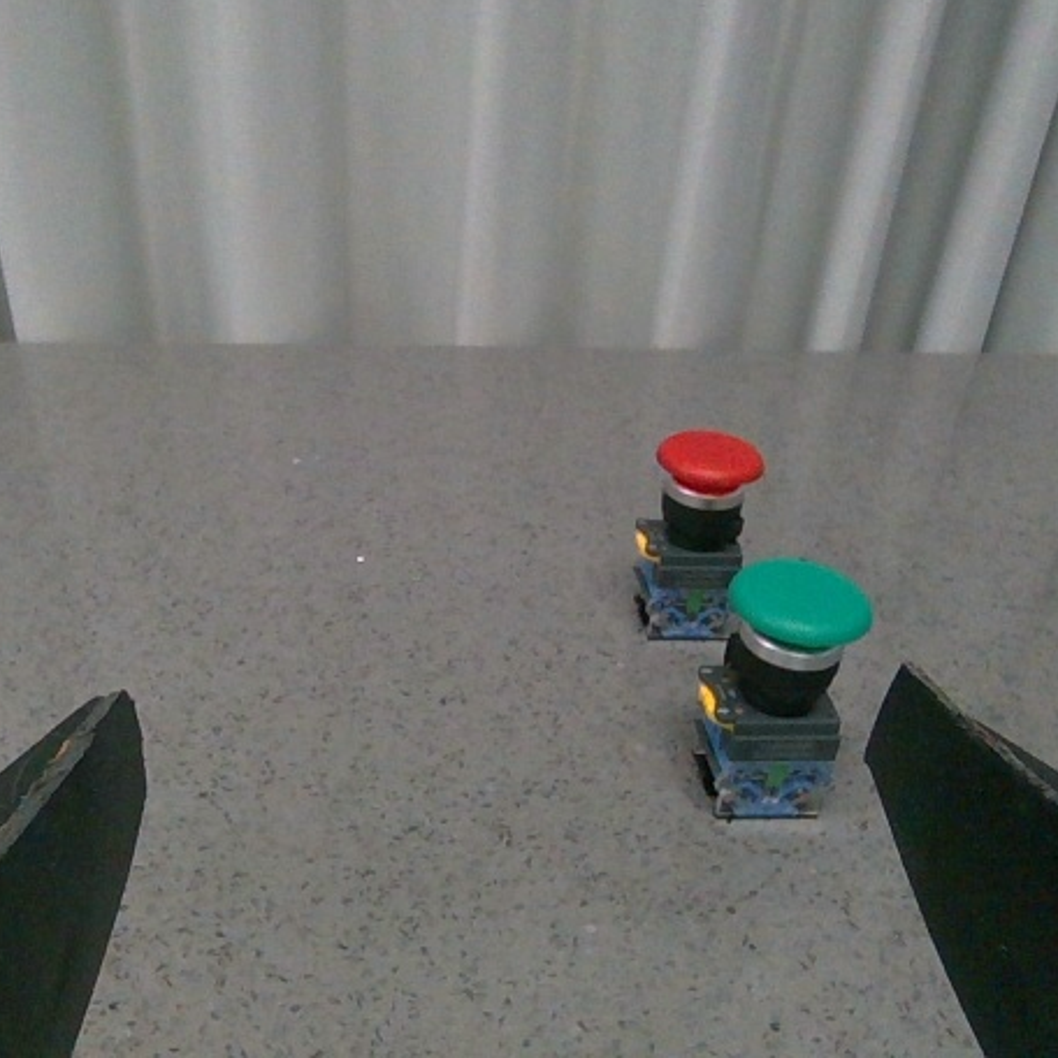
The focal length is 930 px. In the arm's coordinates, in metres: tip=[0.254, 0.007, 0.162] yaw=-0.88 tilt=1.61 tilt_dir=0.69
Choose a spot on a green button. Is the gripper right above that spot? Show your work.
Green button: at (780, 683)
Going straight down, the gripper lands: below the picture
Gap right in the picture ~ 0.101 m
Gap up in the picture ~ 0.131 m
Picture right, in the arm's axes = (cos(yaw), sin(yaw)) = (cos(-0.88), sin(-0.88)) = (0.637, -0.771)
Picture up, in the arm's axes = (-sin(yaw), cos(yaw)) = (0.771, 0.637)
Move = gap right * picture right + gap up * picture up = 0.101 * (0.637, -0.771) + 0.131 * (0.771, 0.637) = (0.165, 0.006) m
Goal = tip + move = (0.254, 0.007) + (0.165, 0.006) = (0.419, 0.013) m
Distance to move = sqrt(0.165**2 + 0.006**2) = 0.165 m
Lined up (within 0.02 m)? 0.165 >= 0.02, so no
